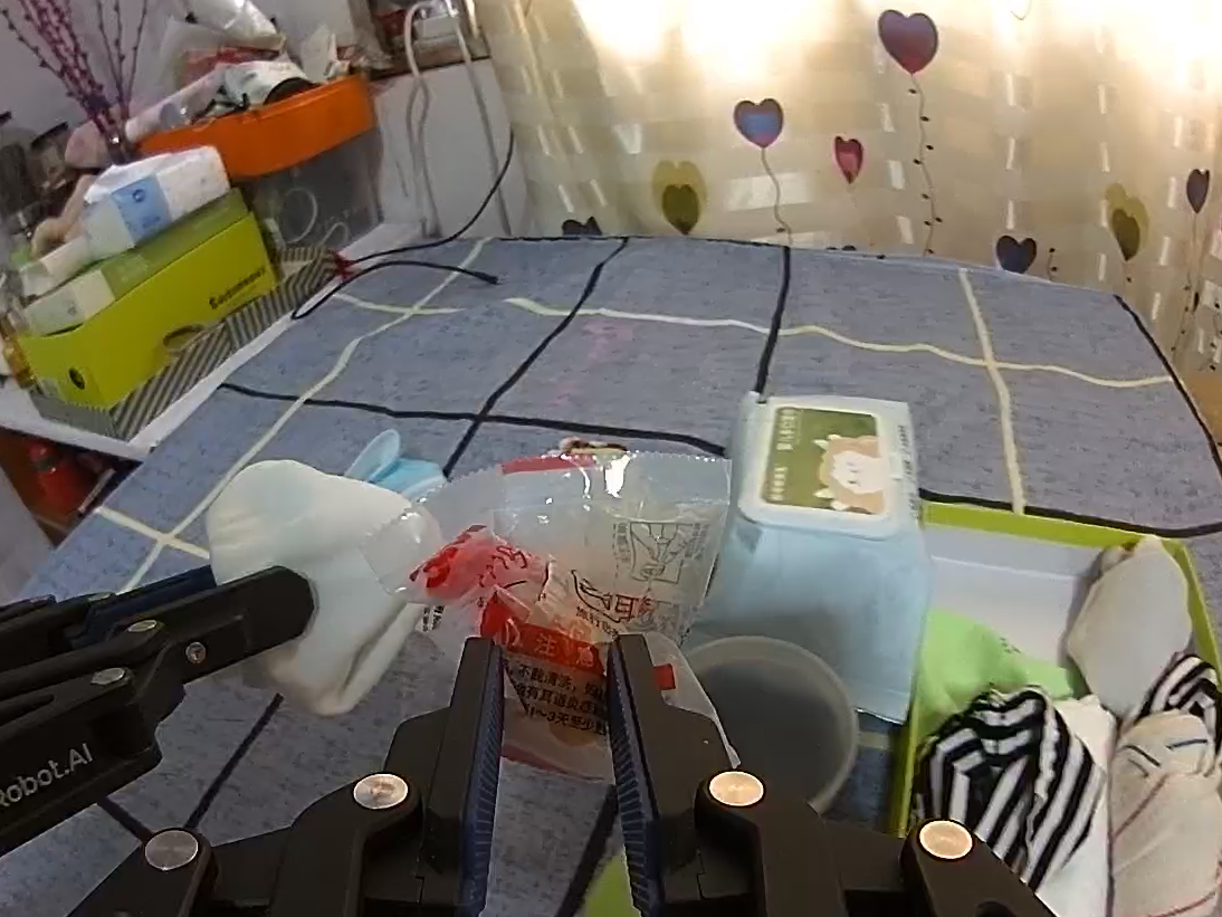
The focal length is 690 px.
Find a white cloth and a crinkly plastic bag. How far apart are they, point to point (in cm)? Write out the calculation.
White cloth: at (279, 514), depth ≈ 17.5 cm
Crinkly plastic bag: at (559, 555), depth ≈ 13.0 cm
Difference across the image ≈ 7.4 cm
Depth difference = 17.5 - 13.0 = 4.5 cm
Straight-line distance = sqrt(difference across the image^2 + depth difference^2) = sqrt(7.4^2 + 4.5^2) = 8.7 cm
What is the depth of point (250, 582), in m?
0.156
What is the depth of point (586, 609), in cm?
12.6
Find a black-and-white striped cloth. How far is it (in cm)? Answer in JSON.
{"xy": [1005, 766], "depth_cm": 17.8}
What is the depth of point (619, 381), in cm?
45.7
